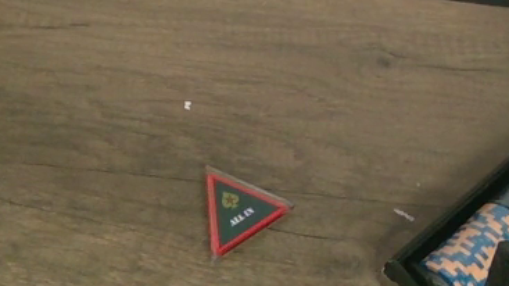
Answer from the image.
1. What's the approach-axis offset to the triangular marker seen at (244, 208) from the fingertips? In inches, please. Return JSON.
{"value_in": 9.3}
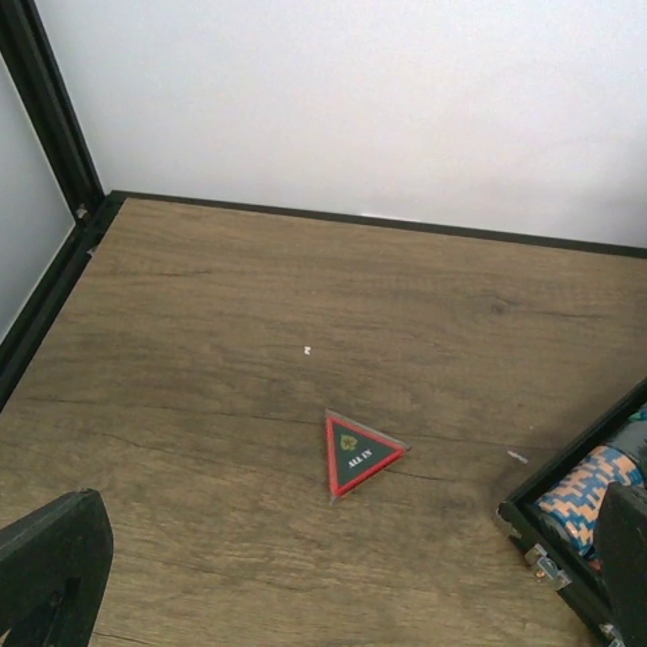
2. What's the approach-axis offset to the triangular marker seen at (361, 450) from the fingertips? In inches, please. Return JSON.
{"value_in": 9.3}
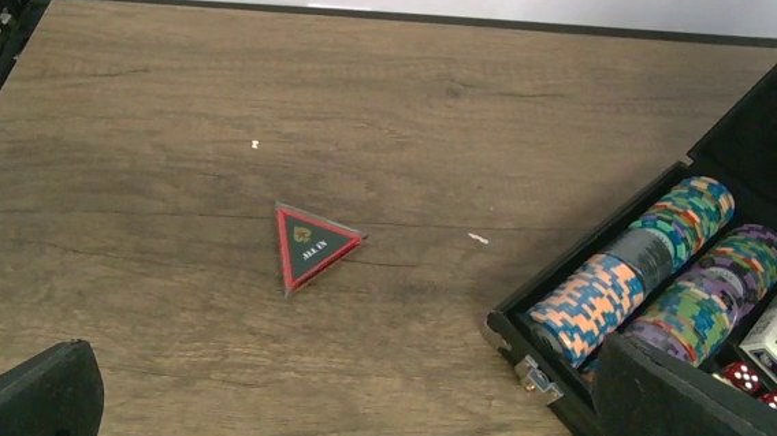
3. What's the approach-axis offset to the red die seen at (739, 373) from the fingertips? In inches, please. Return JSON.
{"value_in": 6.5}
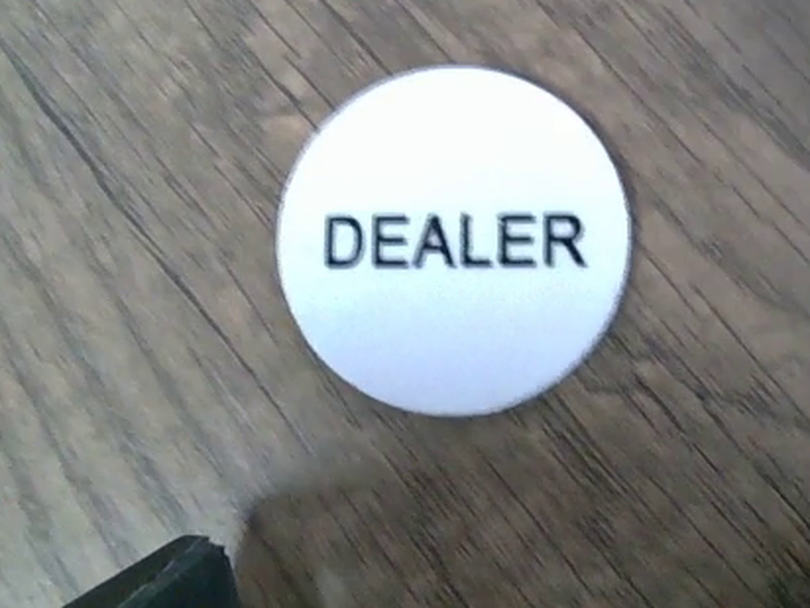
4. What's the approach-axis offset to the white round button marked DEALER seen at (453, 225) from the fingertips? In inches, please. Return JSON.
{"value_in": 1.0}
